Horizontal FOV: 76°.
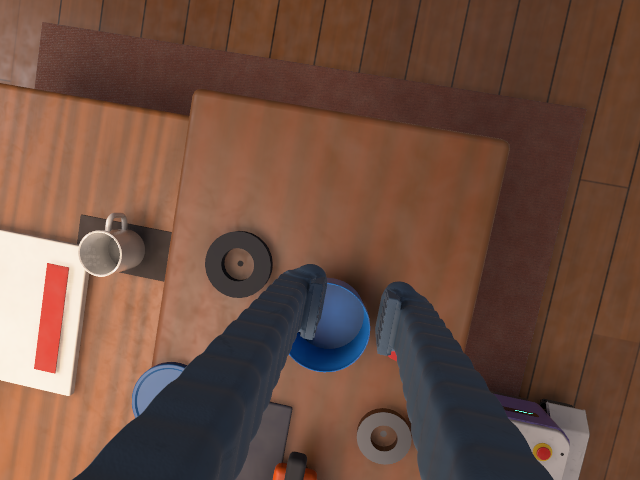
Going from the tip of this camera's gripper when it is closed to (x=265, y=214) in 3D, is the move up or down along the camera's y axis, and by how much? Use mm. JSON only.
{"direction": "up", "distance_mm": 81}

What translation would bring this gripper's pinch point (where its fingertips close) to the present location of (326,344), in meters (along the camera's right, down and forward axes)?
(-0.014, 0.084, 0.226)

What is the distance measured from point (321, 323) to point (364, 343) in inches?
2.98

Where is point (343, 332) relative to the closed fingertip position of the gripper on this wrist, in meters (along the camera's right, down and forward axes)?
(0.007, 0.068, 0.223)

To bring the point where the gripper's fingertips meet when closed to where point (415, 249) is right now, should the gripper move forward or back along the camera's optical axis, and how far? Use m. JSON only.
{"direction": "forward", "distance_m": 0.209}

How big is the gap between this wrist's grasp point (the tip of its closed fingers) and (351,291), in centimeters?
15.9

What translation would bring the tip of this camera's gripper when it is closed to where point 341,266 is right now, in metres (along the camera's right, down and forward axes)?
(0.004, -0.015, 0.219)

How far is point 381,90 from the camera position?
4.079ft

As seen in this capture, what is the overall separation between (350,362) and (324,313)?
0.255 feet

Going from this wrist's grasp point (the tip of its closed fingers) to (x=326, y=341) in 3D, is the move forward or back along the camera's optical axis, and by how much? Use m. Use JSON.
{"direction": "forward", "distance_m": 0.225}

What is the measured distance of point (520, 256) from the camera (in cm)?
124.3

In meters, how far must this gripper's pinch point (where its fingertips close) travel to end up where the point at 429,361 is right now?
0.131

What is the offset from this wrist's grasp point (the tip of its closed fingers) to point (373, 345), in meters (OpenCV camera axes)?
(0.045, 0.084, 0.222)

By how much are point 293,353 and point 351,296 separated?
0.332ft

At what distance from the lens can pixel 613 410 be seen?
49.60 inches

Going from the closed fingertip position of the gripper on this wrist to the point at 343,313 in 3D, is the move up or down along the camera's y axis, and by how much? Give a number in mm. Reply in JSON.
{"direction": "down", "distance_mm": 44}

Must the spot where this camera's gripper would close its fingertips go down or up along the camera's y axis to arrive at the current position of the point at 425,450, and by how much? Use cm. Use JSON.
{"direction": "down", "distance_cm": 2.1}

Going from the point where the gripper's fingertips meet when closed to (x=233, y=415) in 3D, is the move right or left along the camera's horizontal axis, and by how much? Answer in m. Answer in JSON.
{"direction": "left", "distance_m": 0.044}

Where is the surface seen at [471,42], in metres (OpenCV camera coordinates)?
(0.447, -0.582, 1.218)

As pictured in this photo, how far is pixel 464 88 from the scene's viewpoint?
122.9 cm
